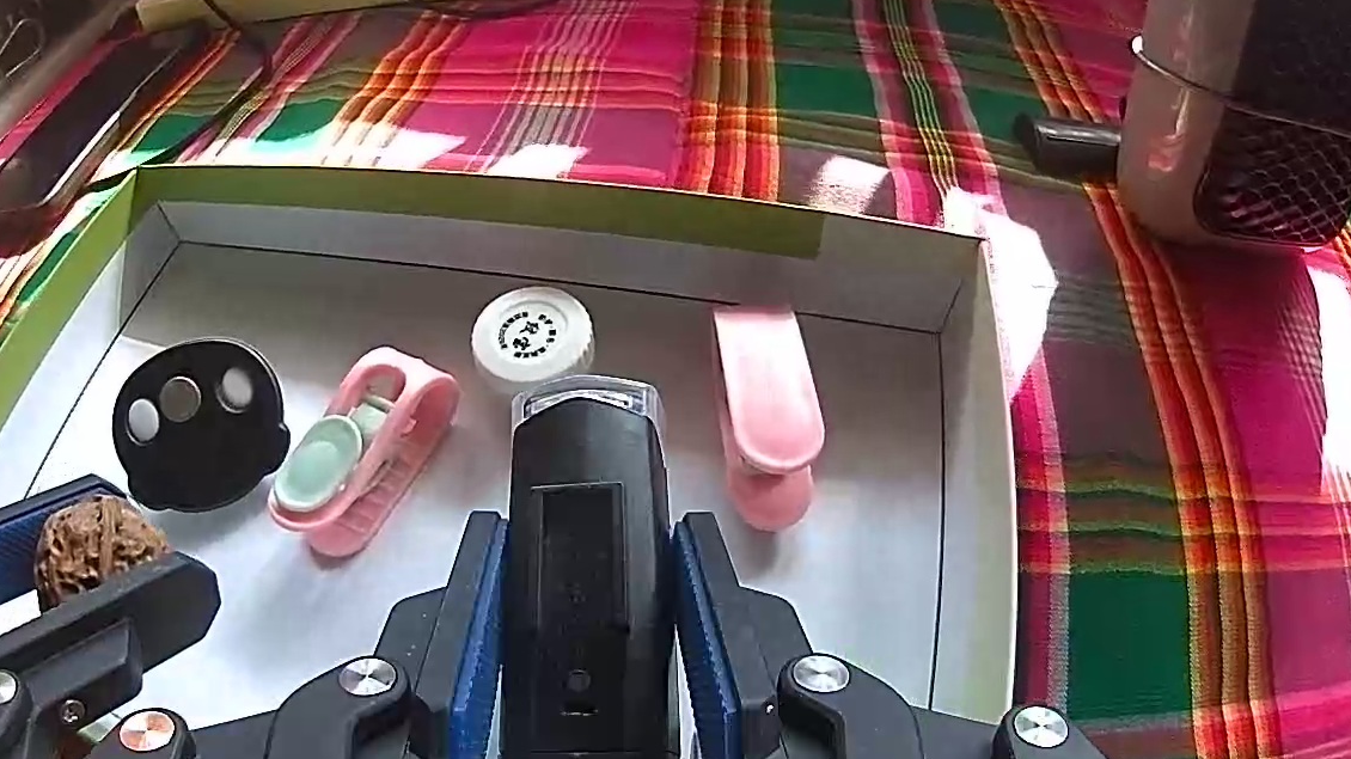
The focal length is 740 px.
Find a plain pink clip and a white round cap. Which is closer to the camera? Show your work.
Plain pink clip: pixel (765, 405), depth ≈ 13.7 cm
White round cap: pixel (532, 334), depth ≈ 16.1 cm
Compare the depths: 13.7 < 16.1
Closer: plain pink clip
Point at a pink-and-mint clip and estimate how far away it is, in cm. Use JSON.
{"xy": [362, 453], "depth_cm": 14.5}
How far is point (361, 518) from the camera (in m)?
0.15
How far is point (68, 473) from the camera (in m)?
0.17
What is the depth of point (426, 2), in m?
0.30
